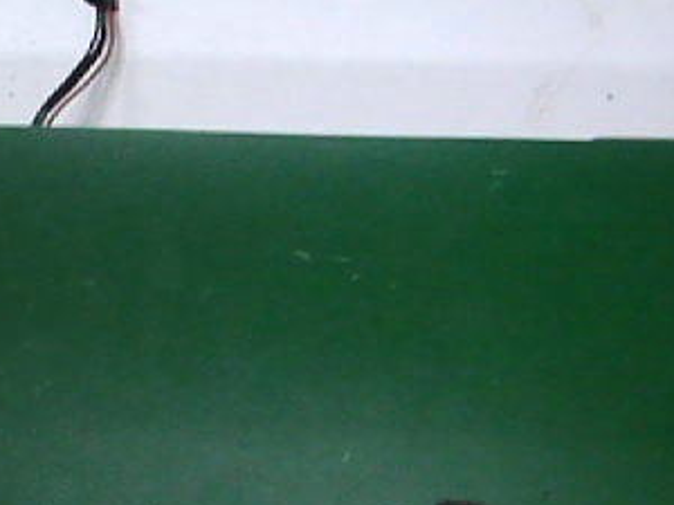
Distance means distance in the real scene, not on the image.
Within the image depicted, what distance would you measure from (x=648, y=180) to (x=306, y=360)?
10.7 cm

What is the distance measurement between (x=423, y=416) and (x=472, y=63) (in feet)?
0.56

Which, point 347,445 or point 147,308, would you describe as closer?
point 347,445

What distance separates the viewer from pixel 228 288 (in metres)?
0.32

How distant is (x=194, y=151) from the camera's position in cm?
33.6

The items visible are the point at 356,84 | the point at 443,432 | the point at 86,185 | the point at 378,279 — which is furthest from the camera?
the point at 356,84

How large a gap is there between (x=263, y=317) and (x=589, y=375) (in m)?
0.09

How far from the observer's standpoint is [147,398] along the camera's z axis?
30.7cm

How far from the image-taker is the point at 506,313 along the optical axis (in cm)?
29.8

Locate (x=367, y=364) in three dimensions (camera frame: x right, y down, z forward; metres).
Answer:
(0.008, 0.030, 0.299)

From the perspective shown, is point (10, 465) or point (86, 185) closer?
point (10, 465)

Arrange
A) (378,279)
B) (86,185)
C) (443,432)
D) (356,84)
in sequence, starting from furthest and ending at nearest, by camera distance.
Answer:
(356,84) → (86,185) → (378,279) → (443,432)

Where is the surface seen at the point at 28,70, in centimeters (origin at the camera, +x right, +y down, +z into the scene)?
(-12.0, -7.1, 44.9)

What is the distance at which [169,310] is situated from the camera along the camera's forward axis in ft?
1.04

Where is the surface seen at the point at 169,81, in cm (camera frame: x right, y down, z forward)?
(-6.4, -6.5, 43.5)

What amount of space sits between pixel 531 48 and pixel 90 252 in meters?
0.18

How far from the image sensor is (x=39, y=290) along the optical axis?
0.33m

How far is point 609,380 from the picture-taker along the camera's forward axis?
11.20 inches

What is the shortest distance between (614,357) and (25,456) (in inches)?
6.32

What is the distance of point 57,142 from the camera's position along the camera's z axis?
1.137 ft

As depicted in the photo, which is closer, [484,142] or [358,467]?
[358,467]

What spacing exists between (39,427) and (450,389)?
113mm

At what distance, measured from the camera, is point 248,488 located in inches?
11.45
